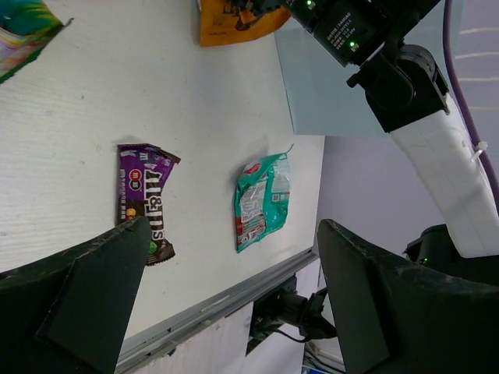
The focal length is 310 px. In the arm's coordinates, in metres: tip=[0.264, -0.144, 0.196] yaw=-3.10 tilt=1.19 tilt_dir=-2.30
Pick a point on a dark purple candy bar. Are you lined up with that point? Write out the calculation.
Dark purple candy bar: at (146, 167)
Spot straight below the gripper: (39, 193)
Gap right in the picture ≈ 0.083 m
Gap up in the picture ≈ 0.016 m
Picture right, in the arm's axes = (cos(yaw), sin(yaw)) = (cos(-3.10), sin(-3.10)) = (-0.999, -0.042)
Picture up, in the arm's axes = (-sin(yaw), cos(yaw)) = (0.042, -0.999)
Move = gap right * picture right + gap up * picture up = 0.083 * (-0.999, -0.042) + 0.016 * (0.042, -0.999) = (-0.082, -0.019) m
New position = tip + move = (0.264, -0.144) + (-0.082, -0.019) = (0.182, -0.163) m
Distance to move = sqrt((-0.082)^2 + (-0.019)^2) = 0.084 m
Lined up (within 0.02 m)? 0.084 >= 0.02, so no
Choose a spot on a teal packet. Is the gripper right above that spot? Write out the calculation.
Teal packet: at (262, 190)
Spot straight below the gripper: (39, 193)
Gap right in the picture ≈ 0.308 m
Gap up in the picture ≈ -0.038 m
Picture right, in the arm's axes = (cos(yaw), sin(yaw)) = (cos(-3.10), sin(-3.10)) = (-0.999, -0.042)
Picture up, in the arm's axes = (-sin(yaw), cos(yaw)) = (0.042, -0.999)
Move = gap right * picture right + gap up * picture up = 0.308 * (-0.999, -0.042) + (-0.038) * (0.042, -0.999) = (-0.309, 0.025) m
New position = tip + move = (0.264, -0.144) + (-0.309, 0.025) = (-0.045, -0.119) m
Distance to move = sqrt((-0.309)^2 + 0.025^2) = 0.310 m
Lined up (within 0.02 m)? 0.310 >= 0.02, so no
